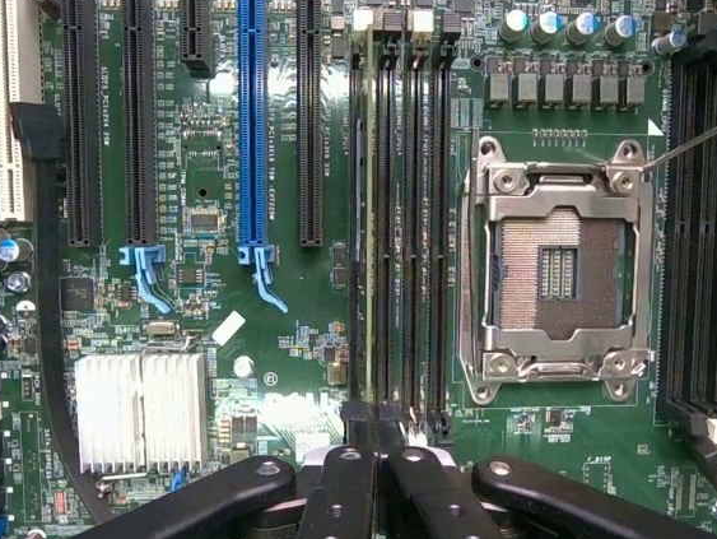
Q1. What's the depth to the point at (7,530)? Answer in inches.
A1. 7.5 inches

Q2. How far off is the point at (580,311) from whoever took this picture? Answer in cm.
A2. 19.7 centimetres

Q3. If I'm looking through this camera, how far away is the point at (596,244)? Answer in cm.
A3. 19.5 centimetres

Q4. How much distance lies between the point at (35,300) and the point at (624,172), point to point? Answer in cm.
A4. 22.8 centimetres

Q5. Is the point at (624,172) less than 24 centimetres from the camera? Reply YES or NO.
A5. YES

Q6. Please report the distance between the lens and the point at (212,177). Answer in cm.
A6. 18.5 centimetres

